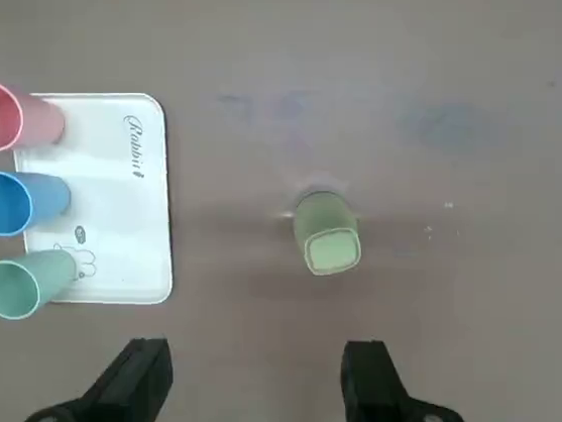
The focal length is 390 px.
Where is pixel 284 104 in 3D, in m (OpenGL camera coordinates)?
(0.004, 0.145, -0.540)

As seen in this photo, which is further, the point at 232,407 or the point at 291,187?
the point at 232,407

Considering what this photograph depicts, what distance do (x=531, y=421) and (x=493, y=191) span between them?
1.239ft

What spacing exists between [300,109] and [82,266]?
400 millimetres

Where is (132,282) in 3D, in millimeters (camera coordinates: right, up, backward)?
(-226, -109, -590)

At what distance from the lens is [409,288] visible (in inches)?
22.54

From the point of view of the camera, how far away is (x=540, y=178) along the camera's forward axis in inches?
21.23

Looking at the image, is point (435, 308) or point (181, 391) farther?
point (181, 391)

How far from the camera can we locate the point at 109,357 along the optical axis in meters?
0.614

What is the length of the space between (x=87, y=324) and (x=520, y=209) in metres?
0.671

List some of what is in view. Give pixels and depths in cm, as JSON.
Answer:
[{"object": "blue cup", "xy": [3, 203], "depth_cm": 51.3}]

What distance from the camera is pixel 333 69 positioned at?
530 mm

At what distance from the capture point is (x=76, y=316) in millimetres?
605

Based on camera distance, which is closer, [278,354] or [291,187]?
[291,187]

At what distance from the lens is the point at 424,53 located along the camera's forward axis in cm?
52.1

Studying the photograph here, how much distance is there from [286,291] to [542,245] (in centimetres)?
37.7

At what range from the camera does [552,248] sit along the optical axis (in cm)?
55.4

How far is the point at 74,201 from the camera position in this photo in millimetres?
574
